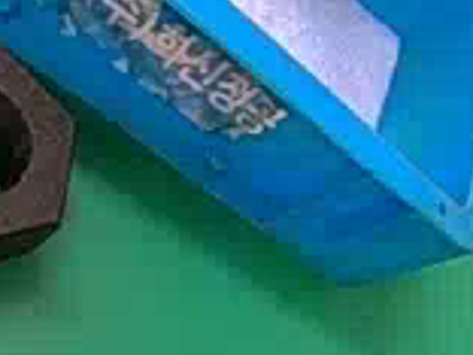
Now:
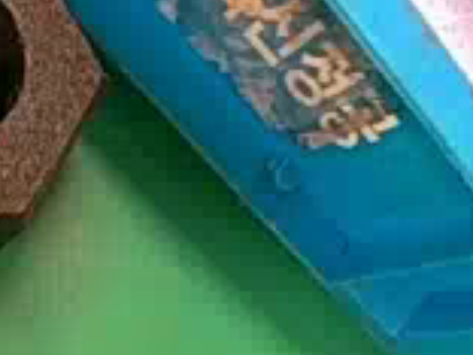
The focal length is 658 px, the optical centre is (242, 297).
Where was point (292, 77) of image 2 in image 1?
[213, 96]
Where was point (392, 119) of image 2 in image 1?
[282, 112]
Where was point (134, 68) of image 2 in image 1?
[106, 108]
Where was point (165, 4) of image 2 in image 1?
[119, 62]
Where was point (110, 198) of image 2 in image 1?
[107, 198]
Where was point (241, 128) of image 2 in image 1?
[182, 134]
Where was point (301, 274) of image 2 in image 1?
[241, 225]
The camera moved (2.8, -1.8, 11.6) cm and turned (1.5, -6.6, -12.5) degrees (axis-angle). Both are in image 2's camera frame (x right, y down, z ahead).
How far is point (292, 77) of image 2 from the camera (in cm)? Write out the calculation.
Same point in image 1: (213, 96)
Lens distortion: small
Corrected for the turn = (213, 96) rotated by (-1.5, 6.6, 12.5) degrees = (331, 120)
Parallax in y = 120 - 77 = 43 px
Pixels from centre = 120 - 297 = -177 px
Depth = (focal length * move down - pixels from centre * move ahead) / parallax = (658 * (-1.8) - (-177) * 11.6) / 43 = (-1184.4 - (-2053.2)) / 43 = 868.8 / 43 = 20.2 cm
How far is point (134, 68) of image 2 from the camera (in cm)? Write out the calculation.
Same point in image 1: (106, 108)
Lens distortion: small
Corrected for the turn = (106, 108) rotated by (-1.5, 6.6, 12.5) degrees = (225, 113)
Parallax in x = 225 - 134 = 91 px
Pixels from centre = 225 - 242 = -17 px
Depth = (focal length * move right - pixels from centre * move ahead) / parallax = (658 * 2.8 - (-17) * 11.6) / 91 = (1842.4 - (-197.2)) / 91 = 2039.6 / 91 = 22.4 cm
